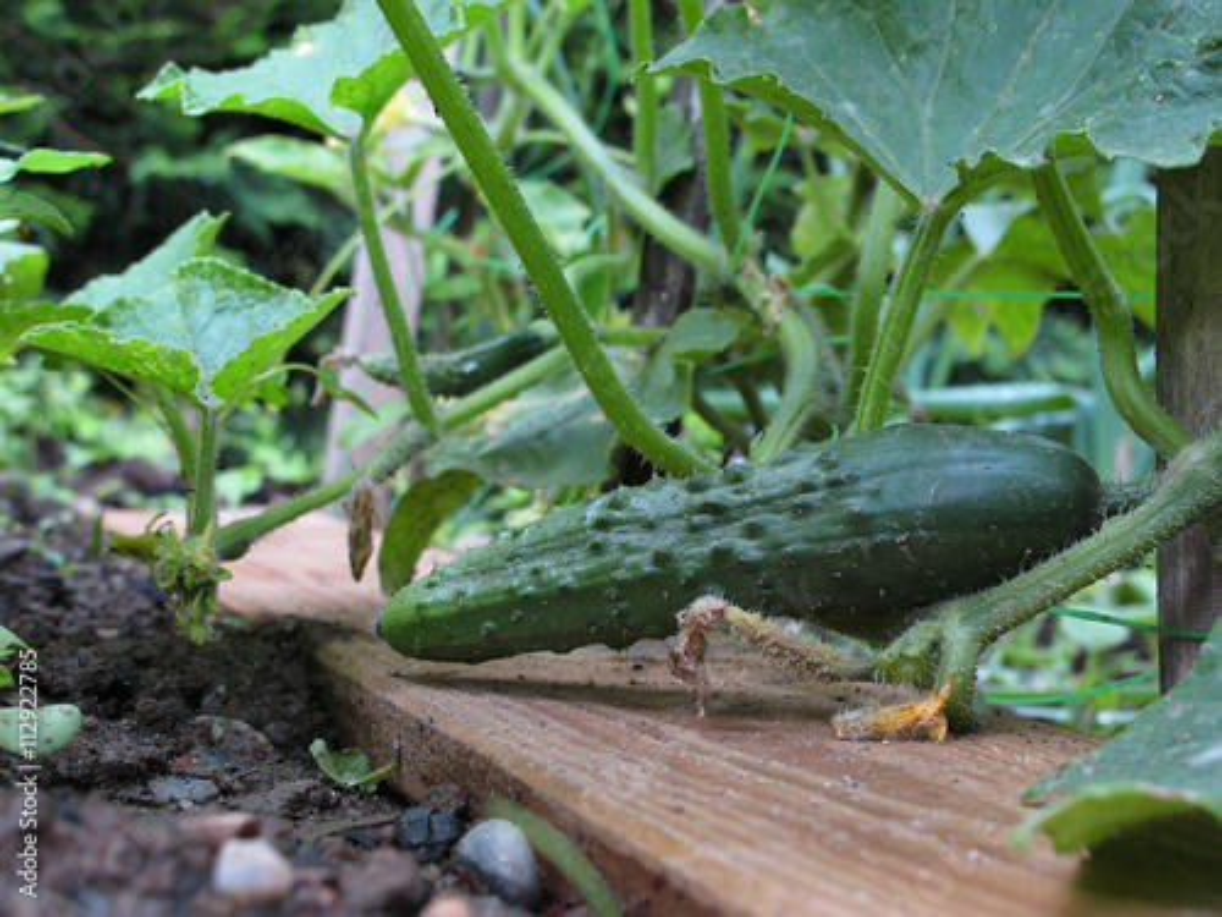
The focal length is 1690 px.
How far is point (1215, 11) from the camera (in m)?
0.37
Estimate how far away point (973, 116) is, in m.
0.39
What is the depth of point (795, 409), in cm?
46.8
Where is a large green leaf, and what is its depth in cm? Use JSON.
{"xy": [194, 331], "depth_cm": 42.2}
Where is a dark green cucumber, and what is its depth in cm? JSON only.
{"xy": [761, 544], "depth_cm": 38.7}
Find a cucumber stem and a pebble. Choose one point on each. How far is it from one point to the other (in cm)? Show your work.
Cucumber stem: at (387, 287), depth ~ 44.8 cm
Pebble: at (252, 874), depth ~ 27.0 cm
Offset in the image plane ~ 11.2 cm
Depth offset = 44.8 - 27.0 = 17.8 cm
Distance = sqrt(offset in the image plane**2 + depth offset**2) = sqrt(11.2**2 + 17.8**2) = 21.0 cm
